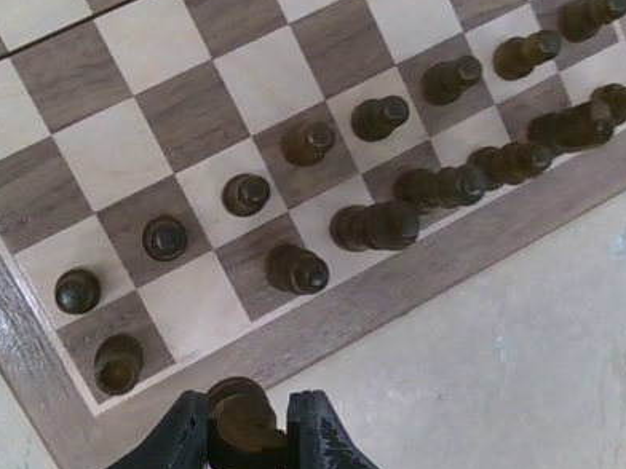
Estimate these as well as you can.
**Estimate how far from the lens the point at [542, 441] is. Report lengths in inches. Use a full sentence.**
From the viewpoint of this photo, the point at [542, 441] is 12.0 inches away.

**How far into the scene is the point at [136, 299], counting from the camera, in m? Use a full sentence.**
Measured from the camera, the point at [136, 299] is 0.239 metres away.

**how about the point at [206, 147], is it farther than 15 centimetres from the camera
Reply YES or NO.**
YES

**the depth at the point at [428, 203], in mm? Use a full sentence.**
The camera is separated from the point at [428, 203] by 247 millimetres.

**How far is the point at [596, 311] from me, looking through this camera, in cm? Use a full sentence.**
The range from the camera to the point at [596, 311] is 31.2 centimetres.

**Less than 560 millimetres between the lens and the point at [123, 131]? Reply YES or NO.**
YES

